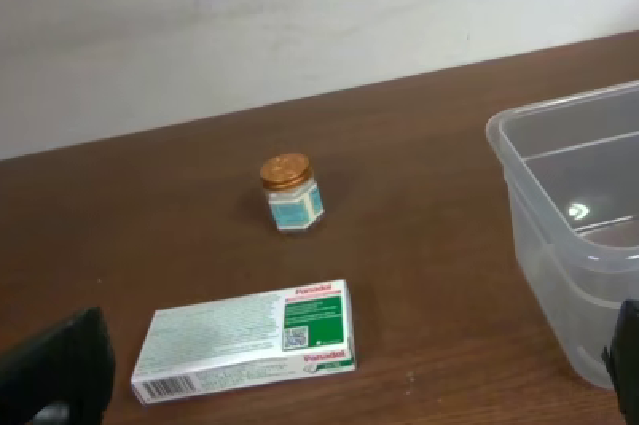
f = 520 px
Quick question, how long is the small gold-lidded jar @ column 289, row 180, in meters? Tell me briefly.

Around 0.060 m long.

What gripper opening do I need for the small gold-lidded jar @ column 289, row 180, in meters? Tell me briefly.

Probably around 0.037 m.

